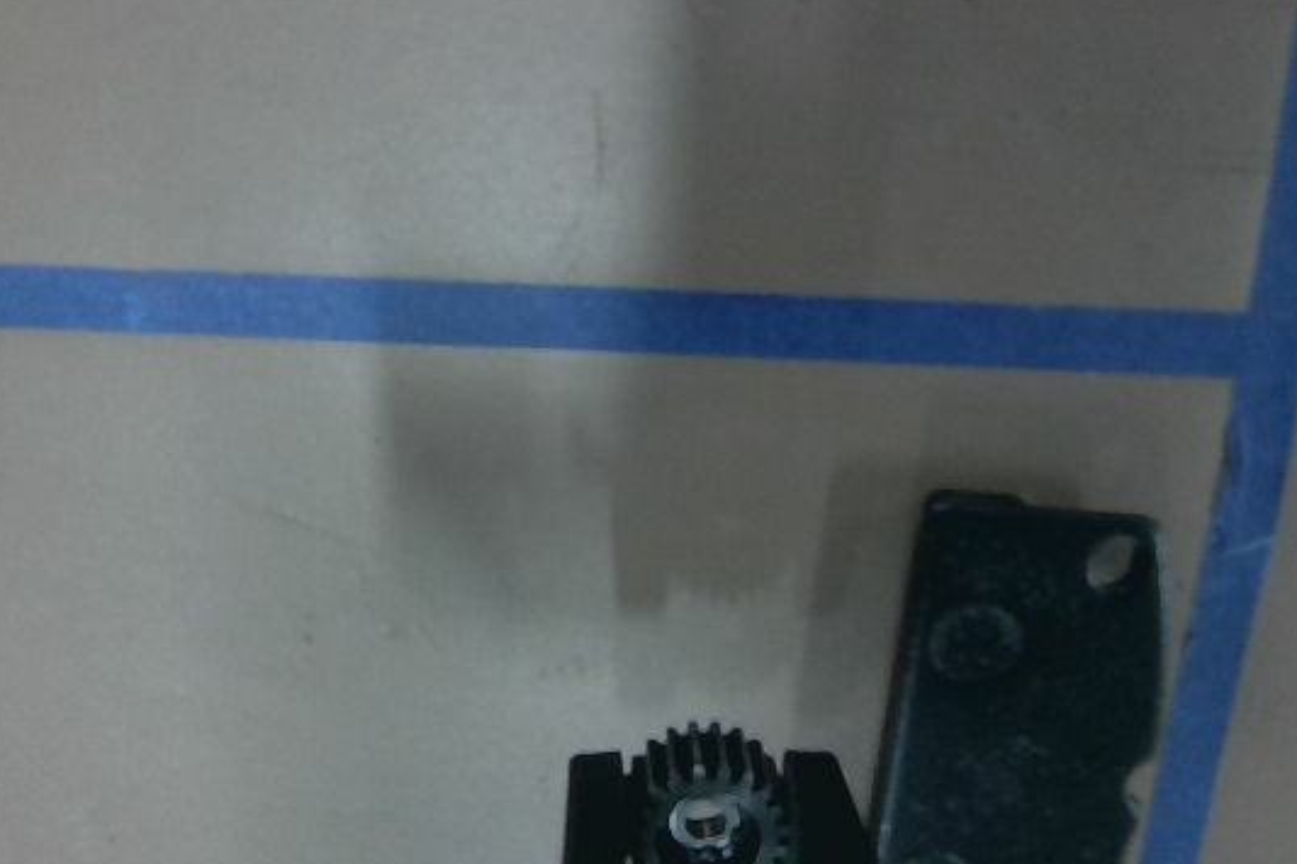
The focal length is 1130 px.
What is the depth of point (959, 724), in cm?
17.7
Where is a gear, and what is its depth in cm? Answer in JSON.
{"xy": [714, 826], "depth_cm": 13.9}
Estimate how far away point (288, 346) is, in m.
0.17
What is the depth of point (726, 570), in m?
0.18
